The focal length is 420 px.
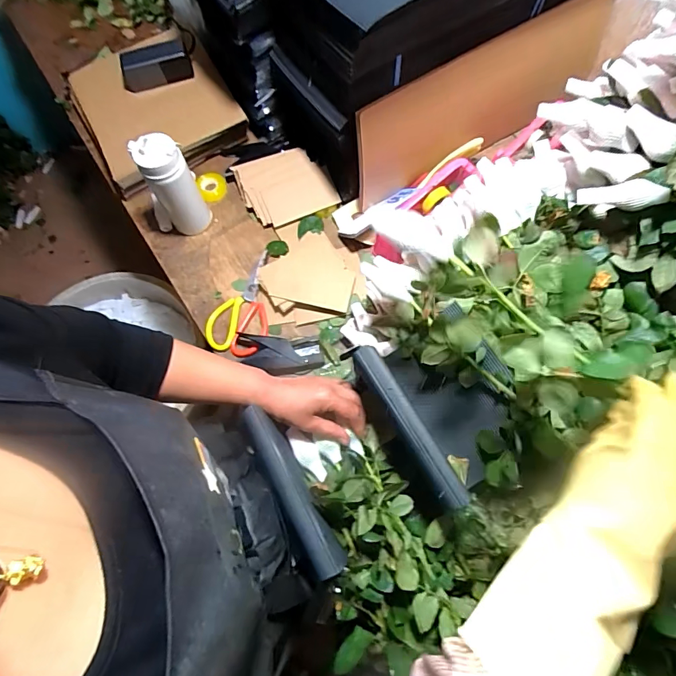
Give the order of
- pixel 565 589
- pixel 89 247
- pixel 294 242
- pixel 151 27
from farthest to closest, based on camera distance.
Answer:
pixel 89 247 > pixel 151 27 > pixel 294 242 > pixel 565 589

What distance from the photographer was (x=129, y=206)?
87.7 cm

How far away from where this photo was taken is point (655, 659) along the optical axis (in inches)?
19.69

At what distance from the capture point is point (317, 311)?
0.753 meters

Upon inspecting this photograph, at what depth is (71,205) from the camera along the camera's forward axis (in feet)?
6.553

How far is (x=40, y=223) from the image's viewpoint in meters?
1.982

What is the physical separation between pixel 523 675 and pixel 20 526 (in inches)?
12.35

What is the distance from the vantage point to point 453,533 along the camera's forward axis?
547mm

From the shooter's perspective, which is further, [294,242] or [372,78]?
[294,242]

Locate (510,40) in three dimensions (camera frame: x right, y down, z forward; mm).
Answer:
(284, -490, 699)

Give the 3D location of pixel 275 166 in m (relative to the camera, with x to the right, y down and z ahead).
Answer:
(-0.125, -0.343, 0.847)

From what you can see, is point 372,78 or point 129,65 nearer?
point 372,78

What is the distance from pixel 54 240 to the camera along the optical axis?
6.268 ft

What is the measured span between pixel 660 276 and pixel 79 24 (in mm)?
1442

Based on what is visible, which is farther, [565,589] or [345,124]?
[345,124]

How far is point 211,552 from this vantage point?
0.914 ft

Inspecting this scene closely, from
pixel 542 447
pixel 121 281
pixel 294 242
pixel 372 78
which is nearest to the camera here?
pixel 542 447

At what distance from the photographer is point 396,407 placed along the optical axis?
0.502 m

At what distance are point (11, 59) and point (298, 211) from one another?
1734mm

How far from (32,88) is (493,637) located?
2.415 metres

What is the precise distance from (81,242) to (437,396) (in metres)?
1.925

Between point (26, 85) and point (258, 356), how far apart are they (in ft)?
6.362

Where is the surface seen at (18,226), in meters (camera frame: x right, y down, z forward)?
(-1.482, -0.517, 1.967)
